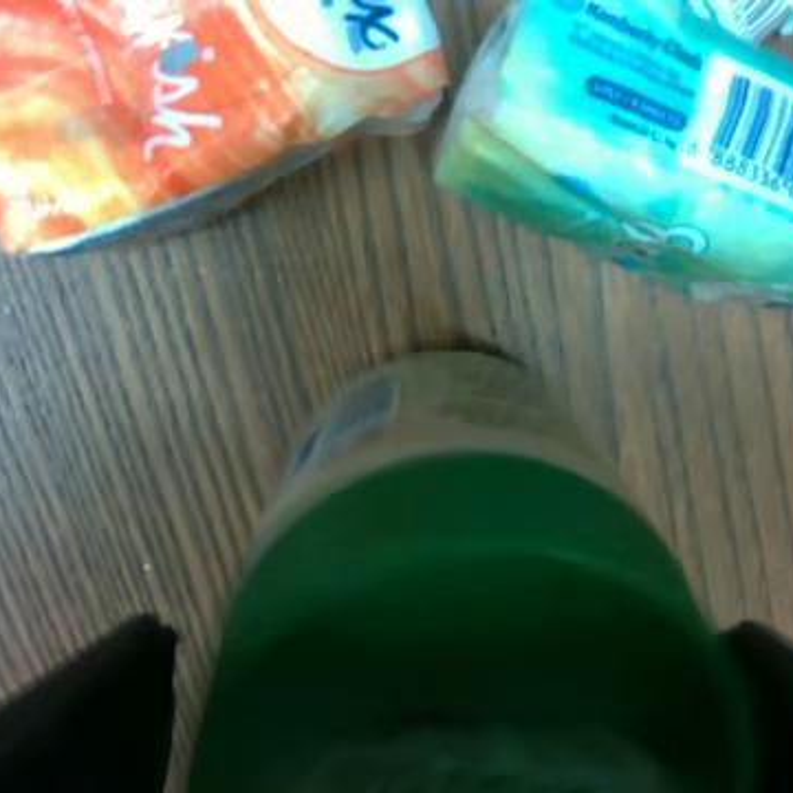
(1) Fingertips to the teal foil packet at (650, 139), what's the distance?
a. 36 millimeters
b. 17 millimeters
c. 8 millimeters
d. 74 millimeters
Solution: d.
